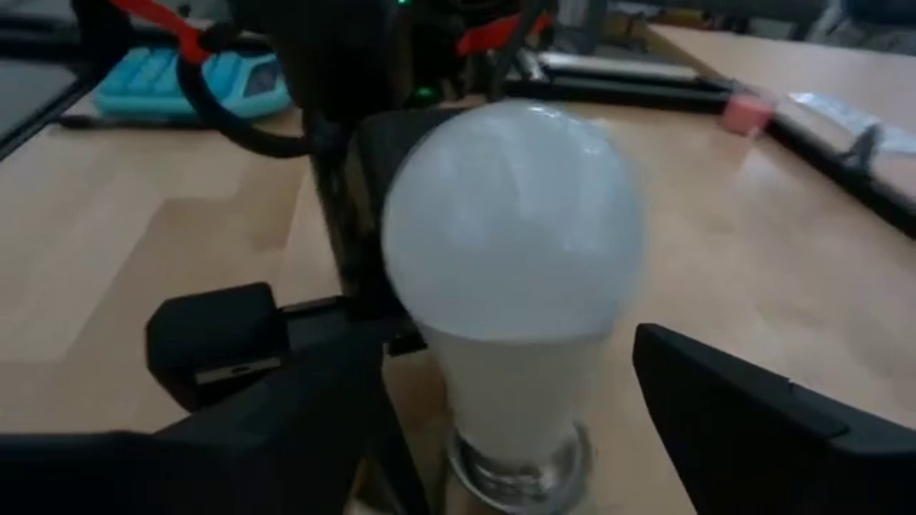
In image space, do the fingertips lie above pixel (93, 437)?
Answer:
yes
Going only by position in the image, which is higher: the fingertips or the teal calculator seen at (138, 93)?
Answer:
the teal calculator seen at (138, 93)
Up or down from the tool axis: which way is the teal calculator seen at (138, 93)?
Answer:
up
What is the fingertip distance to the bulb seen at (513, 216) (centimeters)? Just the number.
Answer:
3
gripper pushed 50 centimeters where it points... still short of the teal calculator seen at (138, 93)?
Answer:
no
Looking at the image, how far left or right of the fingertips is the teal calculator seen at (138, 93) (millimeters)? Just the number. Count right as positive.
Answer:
-276
